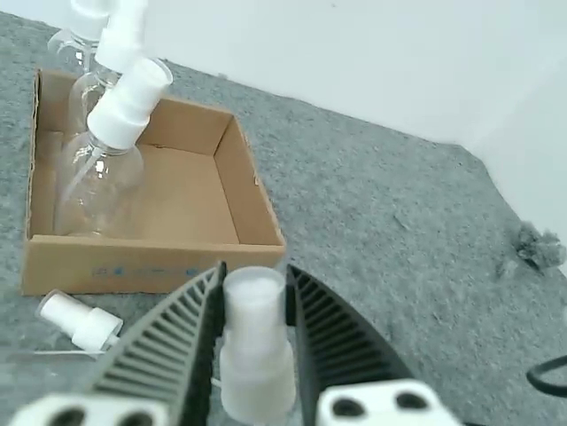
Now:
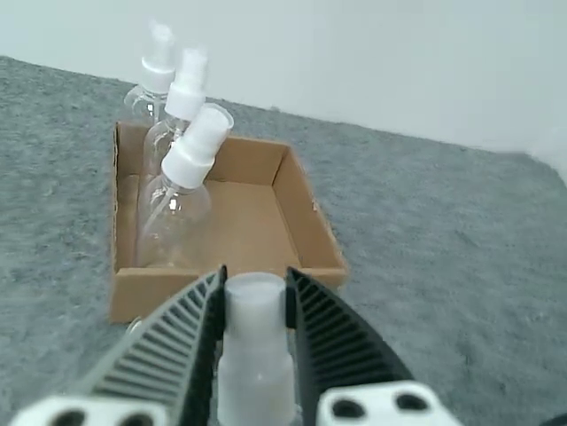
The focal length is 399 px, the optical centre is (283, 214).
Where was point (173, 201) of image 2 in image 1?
[100, 162]
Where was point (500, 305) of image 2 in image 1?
[423, 287]
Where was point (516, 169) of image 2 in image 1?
[448, 159]
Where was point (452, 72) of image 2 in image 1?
[399, 58]
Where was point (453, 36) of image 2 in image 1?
[403, 22]
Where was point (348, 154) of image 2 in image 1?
[293, 131]
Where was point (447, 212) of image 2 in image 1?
[383, 196]
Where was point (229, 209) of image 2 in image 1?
[164, 177]
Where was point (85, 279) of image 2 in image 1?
out of view
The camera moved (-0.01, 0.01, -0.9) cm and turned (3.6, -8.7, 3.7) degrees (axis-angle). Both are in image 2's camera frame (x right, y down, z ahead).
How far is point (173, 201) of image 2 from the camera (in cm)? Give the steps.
Same point in image 1: (100, 162)
Lens distortion: small
Without the rotation = (100, 162) rotated by (-3.6, 8.7, -3.7) degrees = (168, 199)
Shift in x = 168 - 173 = -5 px, too small to triangulate
Depth ≈ 21.7 cm
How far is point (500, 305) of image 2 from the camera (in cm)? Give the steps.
Same point in image 1: (423, 287)
Lens distortion: small
Without the rotation = (423, 287) rotated by (-3.6, 8.7, -3.7) degrees = (504, 307)
Shift in x = 504 - 500 = 4 px, too small to triangulate
Depth ≈ 38.1 cm
